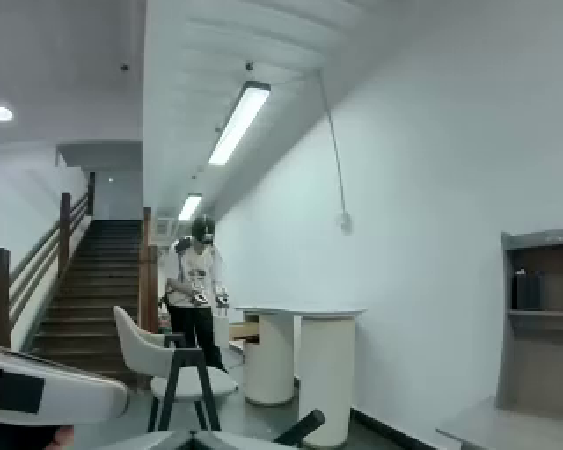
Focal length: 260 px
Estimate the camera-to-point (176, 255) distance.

Estimated at 208 centimetres.

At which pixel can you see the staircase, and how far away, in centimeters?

(87, 296), 263 centimetres

